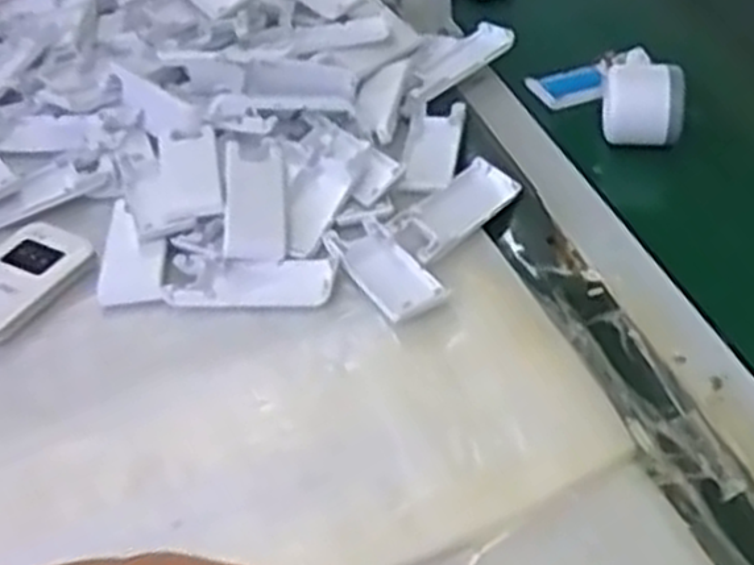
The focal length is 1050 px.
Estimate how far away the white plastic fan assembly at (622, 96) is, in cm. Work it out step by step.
Edge pixels: (526, 86), (685, 86)
Physical size ≈ 12.1 cm
Apparent size = 685 - 526 = 159 px
Distance = focal length · physical size / apparent size = 1050 · 12.1 / 159 = 79.9 cm
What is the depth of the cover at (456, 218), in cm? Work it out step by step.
Edge pixels: (406, 249), (507, 173)
Physical size ≈ 8.3 cm
Apparent size = √((507 - 406)² + (249 - 173)²) = 126 px
Distance = focal length · physical size / apparent size = 1050 · 8.3 / 126 = 69.2 cm
